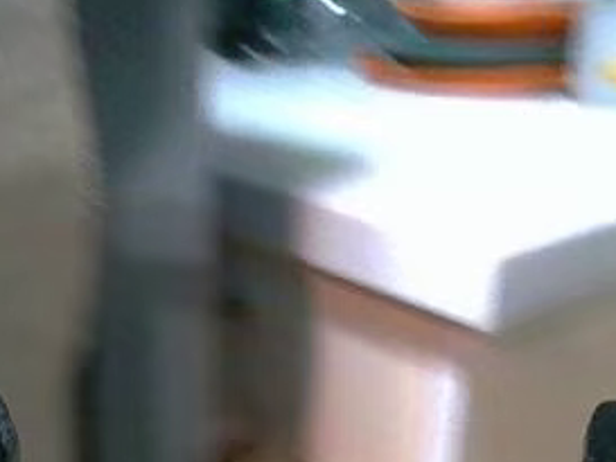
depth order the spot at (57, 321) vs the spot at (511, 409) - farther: the spot at (511, 409)
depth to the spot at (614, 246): 49.4 cm
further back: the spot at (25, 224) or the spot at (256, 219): the spot at (256, 219)
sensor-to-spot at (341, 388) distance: 49.4 cm
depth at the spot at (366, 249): 44.9 cm
